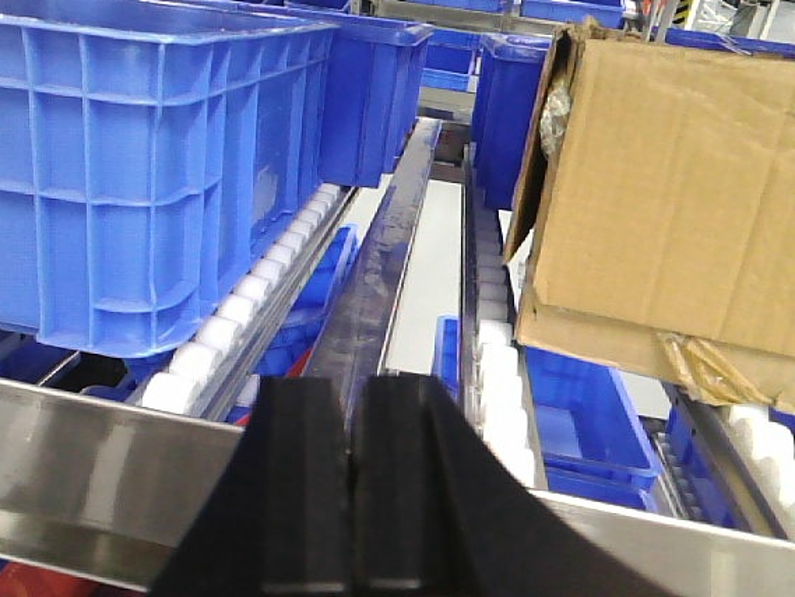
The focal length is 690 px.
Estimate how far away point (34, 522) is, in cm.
31.8
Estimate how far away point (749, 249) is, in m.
0.398
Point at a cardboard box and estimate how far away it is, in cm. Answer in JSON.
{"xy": [662, 193], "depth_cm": 40.2}
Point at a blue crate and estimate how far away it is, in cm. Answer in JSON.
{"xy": [98, 151], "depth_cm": 33.3}
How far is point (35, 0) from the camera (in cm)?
71.0
